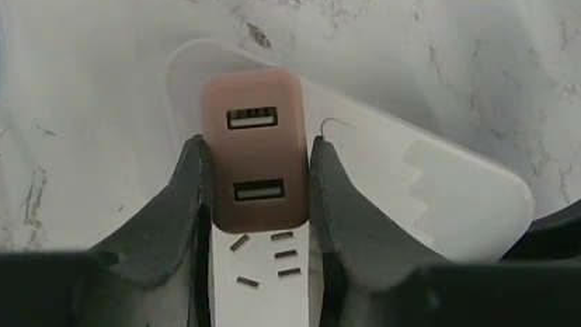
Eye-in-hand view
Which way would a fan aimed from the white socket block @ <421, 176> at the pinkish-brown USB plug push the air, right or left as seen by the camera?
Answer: left
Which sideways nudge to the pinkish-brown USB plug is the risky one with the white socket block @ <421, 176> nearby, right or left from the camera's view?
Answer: right
